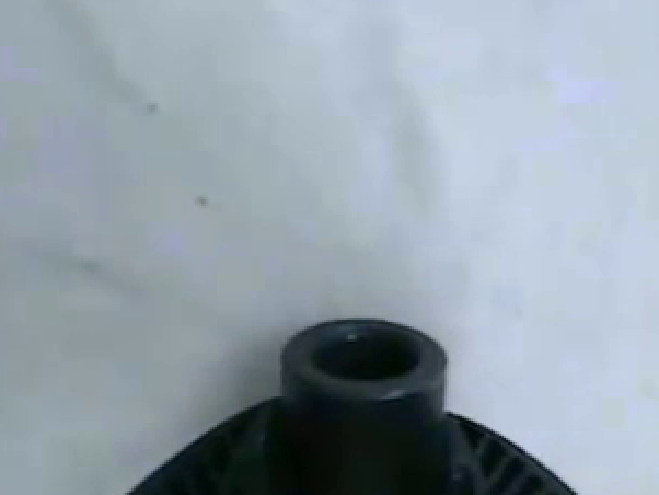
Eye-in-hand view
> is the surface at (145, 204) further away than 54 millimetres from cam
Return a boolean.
true
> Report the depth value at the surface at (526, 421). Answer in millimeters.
About 130 millimetres from the camera.
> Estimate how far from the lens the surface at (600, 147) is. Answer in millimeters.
The depth is 120 millimetres.
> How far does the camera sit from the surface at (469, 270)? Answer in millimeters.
Roughly 124 millimetres from the viewpoint.
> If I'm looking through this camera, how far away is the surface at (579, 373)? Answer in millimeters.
Around 128 millimetres.
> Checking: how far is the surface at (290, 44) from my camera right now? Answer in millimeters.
It's 119 millimetres away.
